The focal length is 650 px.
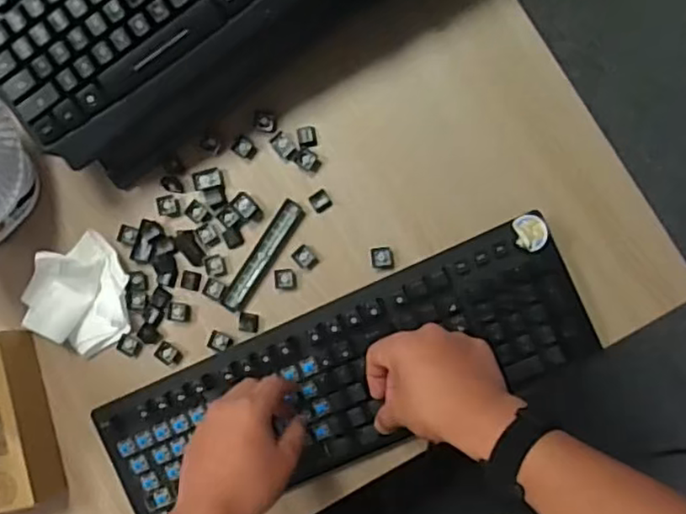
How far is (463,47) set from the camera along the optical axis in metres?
0.604

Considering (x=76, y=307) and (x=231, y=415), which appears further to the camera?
(x=76, y=307)

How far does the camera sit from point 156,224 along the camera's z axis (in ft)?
2.083

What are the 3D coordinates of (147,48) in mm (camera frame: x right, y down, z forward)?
(-156, -167, 534)

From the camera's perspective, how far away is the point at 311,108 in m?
0.623

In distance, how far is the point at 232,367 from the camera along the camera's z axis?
58.4 cm

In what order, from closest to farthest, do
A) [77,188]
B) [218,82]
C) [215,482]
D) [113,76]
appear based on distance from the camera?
1. [215,482]
2. [113,76]
3. [218,82]
4. [77,188]

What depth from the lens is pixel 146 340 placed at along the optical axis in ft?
2.070

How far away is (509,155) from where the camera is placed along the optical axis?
0.593m

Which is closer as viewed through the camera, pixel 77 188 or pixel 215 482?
pixel 215 482

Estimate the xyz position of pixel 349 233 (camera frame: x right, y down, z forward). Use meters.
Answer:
(0.007, -0.022, 0.615)

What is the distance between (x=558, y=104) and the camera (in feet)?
1.883

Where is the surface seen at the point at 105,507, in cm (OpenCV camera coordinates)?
(-23.6, 25.0, 65.1)

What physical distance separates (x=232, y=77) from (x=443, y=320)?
29.0cm

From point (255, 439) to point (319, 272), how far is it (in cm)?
18.6

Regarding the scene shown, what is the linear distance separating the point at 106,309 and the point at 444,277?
12.81 inches

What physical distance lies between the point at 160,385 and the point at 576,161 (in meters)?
0.427

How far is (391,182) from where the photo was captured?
622 millimetres

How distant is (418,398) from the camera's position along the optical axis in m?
0.487

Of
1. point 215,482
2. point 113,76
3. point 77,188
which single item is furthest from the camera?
point 77,188

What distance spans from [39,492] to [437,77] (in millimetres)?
531

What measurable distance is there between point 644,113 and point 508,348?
1081mm

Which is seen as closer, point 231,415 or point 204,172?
point 231,415
